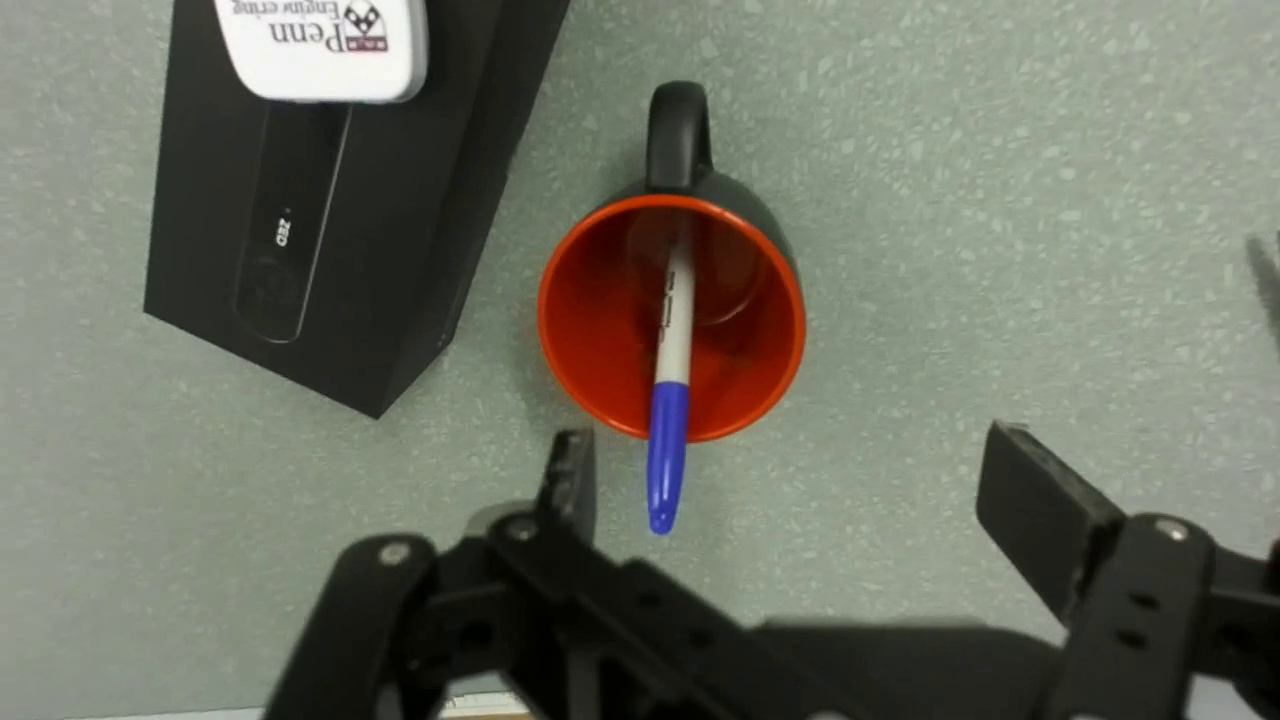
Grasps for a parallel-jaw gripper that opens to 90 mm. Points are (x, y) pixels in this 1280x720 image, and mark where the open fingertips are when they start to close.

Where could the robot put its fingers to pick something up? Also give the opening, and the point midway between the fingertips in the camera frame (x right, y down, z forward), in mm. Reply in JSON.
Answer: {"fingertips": [[540, 259], [789, 194]], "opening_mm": 90, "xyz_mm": [5, -46, 252]}

